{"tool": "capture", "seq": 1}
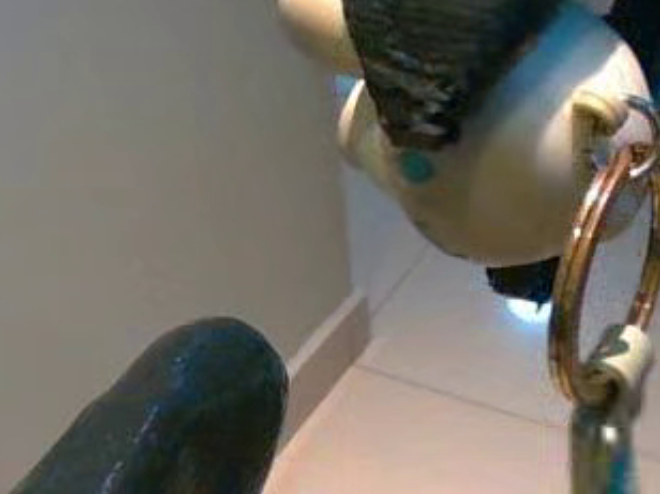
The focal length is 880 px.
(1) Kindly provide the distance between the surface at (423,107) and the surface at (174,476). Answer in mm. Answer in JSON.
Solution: {"estimate_mm": 40}
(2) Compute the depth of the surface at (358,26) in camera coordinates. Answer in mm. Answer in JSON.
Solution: {"estimate_mm": 86}
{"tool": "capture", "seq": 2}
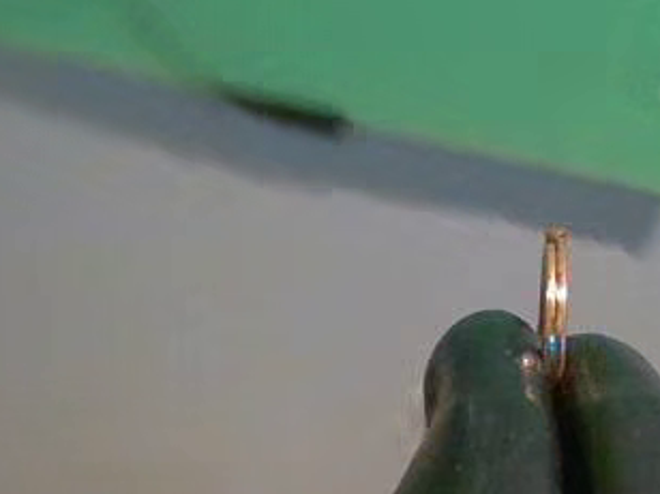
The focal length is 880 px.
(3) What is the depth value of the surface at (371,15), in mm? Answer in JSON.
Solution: {"estimate_mm": 485}
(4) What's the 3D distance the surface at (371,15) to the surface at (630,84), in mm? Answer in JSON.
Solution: {"estimate_mm": 156}
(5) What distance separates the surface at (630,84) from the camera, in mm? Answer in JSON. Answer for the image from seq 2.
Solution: {"estimate_mm": 497}
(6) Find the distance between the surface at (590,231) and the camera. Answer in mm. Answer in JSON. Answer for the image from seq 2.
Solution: {"estimate_mm": 554}
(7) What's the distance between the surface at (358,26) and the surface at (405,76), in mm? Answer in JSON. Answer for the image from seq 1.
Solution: {"estimate_mm": 7}
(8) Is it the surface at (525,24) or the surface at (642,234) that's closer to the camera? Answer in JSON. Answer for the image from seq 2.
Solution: {"estimate": "surface at (525,24)"}
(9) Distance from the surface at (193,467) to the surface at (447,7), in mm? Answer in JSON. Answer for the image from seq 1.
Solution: {"estimate_mm": 47}
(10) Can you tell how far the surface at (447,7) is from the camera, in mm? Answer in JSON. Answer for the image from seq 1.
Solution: {"estimate_mm": 81}
